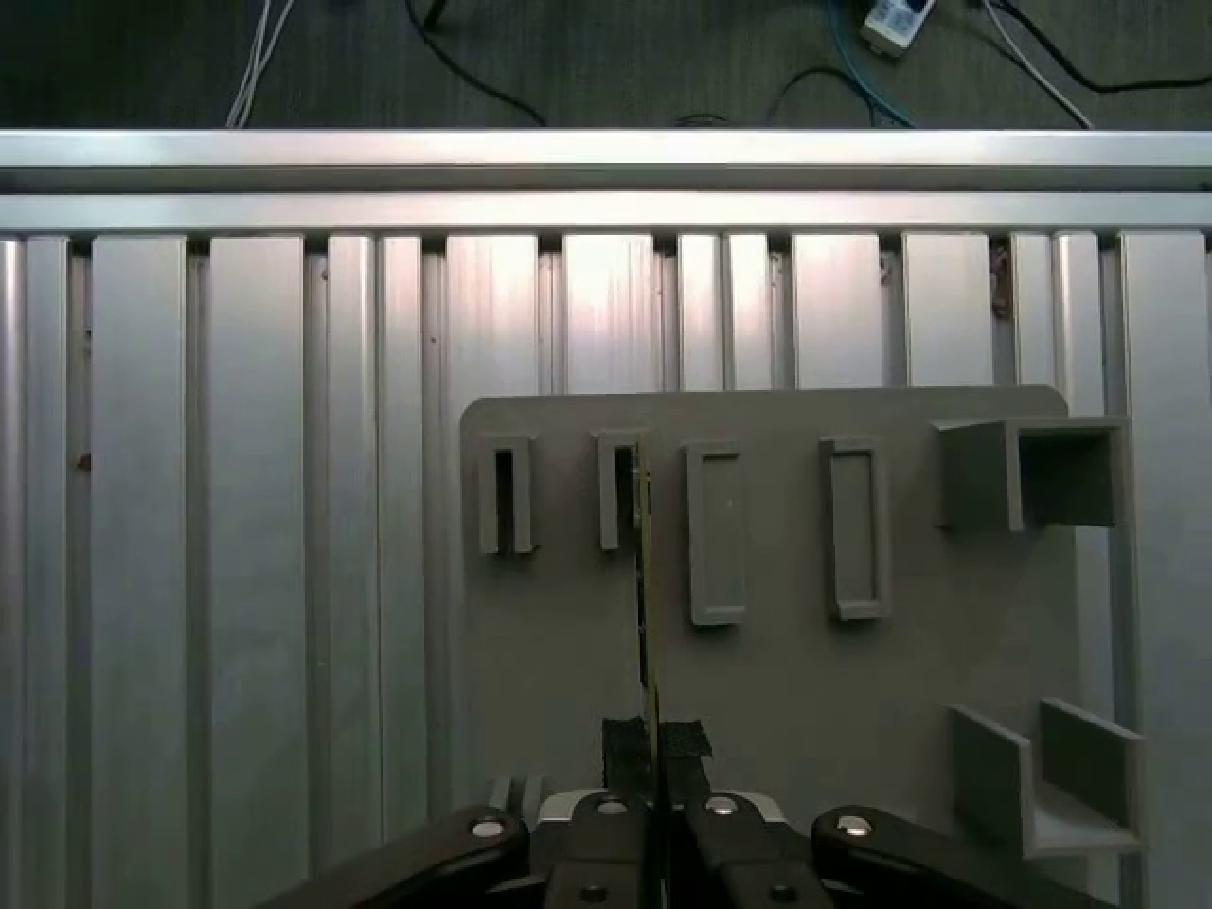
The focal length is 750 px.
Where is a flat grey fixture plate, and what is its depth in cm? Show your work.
Pixel: (796, 701)
Opposite edges: (466, 618), (1074, 605)
Span in pixels = √((1074 − 466)² + (618 − 605)²) = 608 px
Real span ≈ 20.7 cm
Depth = focal length × real span / span in pixels = 750 × 20.7 / 608 = 25.5 cm
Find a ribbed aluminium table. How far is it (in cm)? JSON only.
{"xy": [247, 569], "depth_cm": 25.1}
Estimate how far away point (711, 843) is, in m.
0.102
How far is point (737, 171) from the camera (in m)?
0.262
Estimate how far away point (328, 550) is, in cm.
25.3
